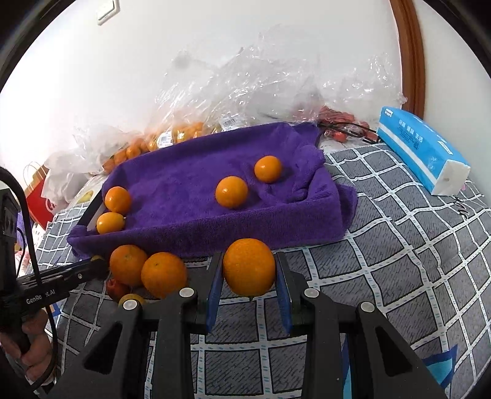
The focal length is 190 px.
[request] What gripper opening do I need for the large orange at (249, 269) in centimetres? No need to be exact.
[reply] 3 cm.
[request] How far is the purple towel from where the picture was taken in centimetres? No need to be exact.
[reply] 21 cm.
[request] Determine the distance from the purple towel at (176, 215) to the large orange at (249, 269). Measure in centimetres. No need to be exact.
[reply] 14 cm.
